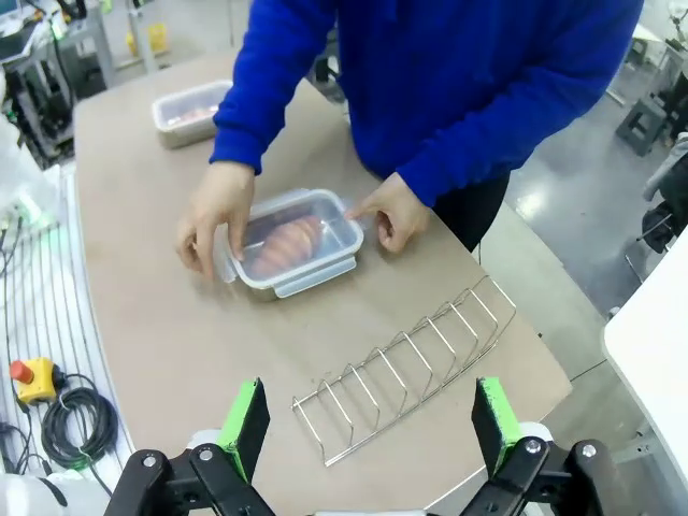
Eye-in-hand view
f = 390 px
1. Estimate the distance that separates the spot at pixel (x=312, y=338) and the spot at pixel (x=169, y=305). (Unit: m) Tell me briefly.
~0.239 meters
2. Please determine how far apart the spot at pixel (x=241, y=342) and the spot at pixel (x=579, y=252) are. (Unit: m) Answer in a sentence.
The distance is about 1.664 meters.
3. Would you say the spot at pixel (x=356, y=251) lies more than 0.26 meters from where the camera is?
yes
